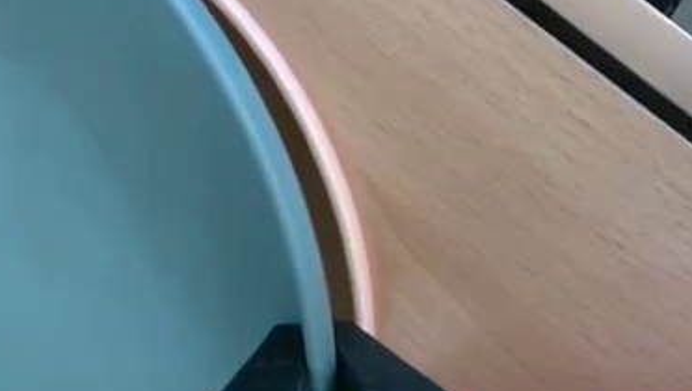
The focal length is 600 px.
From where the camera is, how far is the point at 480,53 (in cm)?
14.1

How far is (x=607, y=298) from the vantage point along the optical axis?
0.471 feet

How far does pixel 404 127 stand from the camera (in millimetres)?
146

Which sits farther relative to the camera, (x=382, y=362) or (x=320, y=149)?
(x=320, y=149)

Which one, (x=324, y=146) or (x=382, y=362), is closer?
(x=382, y=362)

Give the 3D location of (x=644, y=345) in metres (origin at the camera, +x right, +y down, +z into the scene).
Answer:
(0.066, 0.034, 0.143)

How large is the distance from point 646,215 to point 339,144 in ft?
0.226

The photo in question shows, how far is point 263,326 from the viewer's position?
4.37 inches

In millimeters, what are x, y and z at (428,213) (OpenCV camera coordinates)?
(19, 4, 148)

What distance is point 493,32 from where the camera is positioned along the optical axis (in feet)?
0.461

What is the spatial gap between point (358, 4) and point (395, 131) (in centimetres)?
3.0

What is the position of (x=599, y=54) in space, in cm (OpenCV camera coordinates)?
(10.1, -5.6, 26.5)

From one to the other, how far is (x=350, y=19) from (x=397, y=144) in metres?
0.031

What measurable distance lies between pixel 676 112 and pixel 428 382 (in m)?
0.225

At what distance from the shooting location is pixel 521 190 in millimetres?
144

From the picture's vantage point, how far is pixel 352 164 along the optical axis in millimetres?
150

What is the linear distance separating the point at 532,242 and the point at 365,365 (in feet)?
0.239

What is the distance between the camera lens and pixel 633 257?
141 mm

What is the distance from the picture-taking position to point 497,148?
0.143m

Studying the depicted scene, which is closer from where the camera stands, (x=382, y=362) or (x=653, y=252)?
(x=382, y=362)
